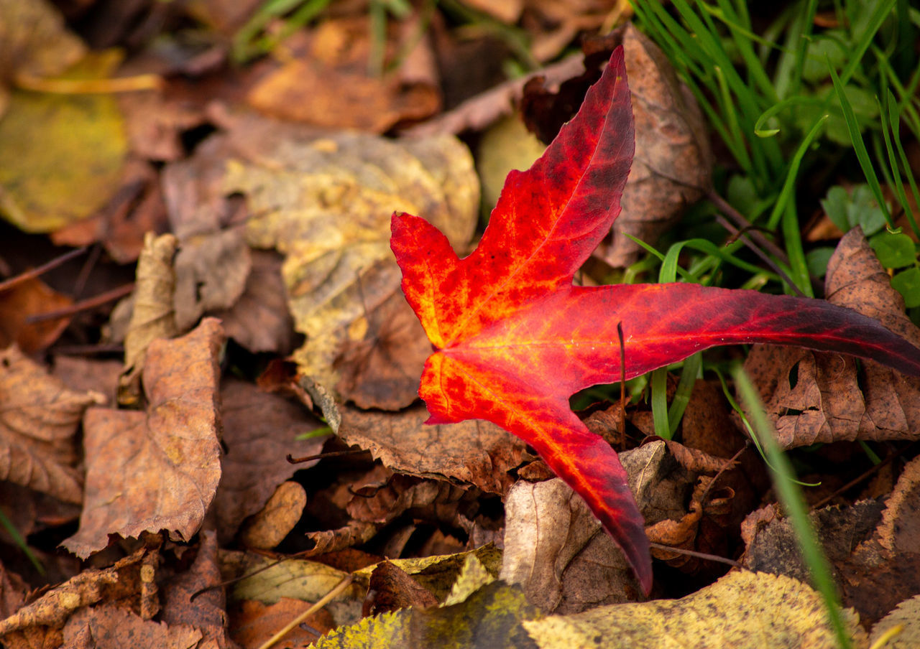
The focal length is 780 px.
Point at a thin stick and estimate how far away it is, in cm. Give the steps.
Position in the image: (623, 384)
Edges: (621, 321), (624, 449)
Apparent size = √((624 - 621)² + (449 - 321)²) = 128 px
Physical size ≈ 2.5 cm
Distance = focal length · physical size / apparent size = 780 · 2.5 / 128 = 15.2 cm
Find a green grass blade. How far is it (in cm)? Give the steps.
Position in the image: (858, 144)
Edges: (829, 62), (891, 225)
Apparent size = √((891 - 829)² + (225 - 62)²) = 174 px
Physical size ≈ 3.6 cm
Distance = focal length · physical size / apparent size = 780 · 3.6 / 174 = 16.1 cm
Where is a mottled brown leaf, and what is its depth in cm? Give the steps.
Position in the image: (155, 448)
Edges: (85, 556), (216, 321)
Apparent size = √((216 - 85)² + (556 - 321)²) = 269 px
Physical size ≈ 6.3 cm
Distance = focal length · physical size / apparent size = 780 · 6.3 / 269 = 18.3 cm
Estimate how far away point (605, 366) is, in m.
0.15
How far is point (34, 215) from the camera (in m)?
0.27
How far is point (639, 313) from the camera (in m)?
0.15
